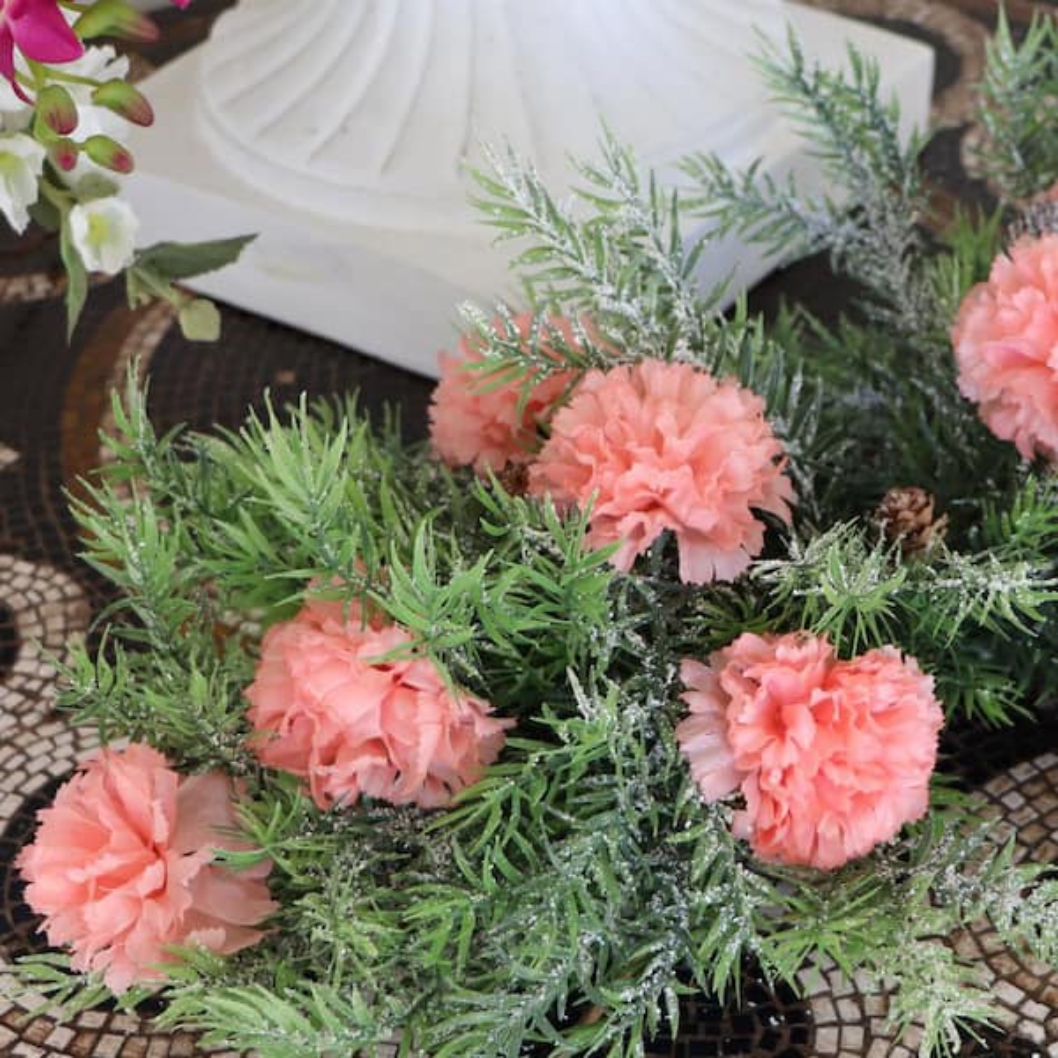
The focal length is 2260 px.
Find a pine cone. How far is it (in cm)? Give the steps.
Pixel: (910, 519)
Endpoints: (884, 496), (933, 543)
Apparent size = sqrt((933 - 884)^2 + (543 - 496)^2) = 68 px
Actual size: about 2.2 cm
Distance from the camera = focal length * actual size / apparent size = 2260 * 2.2 / 68 = 73.1 cm
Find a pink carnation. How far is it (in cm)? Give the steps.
Pixel: (812, 743)
Endpoints: (685, 700), (928, 782)
Apparent size = sqrt((928 - 685)^2 + (782 - 700)^2) = 256 px
Actual size: about 7.5 cm
Distance from the camera = focal length * actual size / apparent size = 2260 * 7.5 / 256 = 66.2 cm
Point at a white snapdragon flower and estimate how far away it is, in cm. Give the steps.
Pixel: (104, 233)
Endpoints: (97, 200), (113, 274)
Apparent size = sqrt((113 - 97)^2 + (274 - 200)^2) = 76 px
Actual size: about 2.5 cm
Distance from the camera = focal length * actual size / apparent size = 2260 * 2.5 / 76 = 74.3 cm
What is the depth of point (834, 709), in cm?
65.1
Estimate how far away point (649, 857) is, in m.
0.694
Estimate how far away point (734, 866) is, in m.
0.679
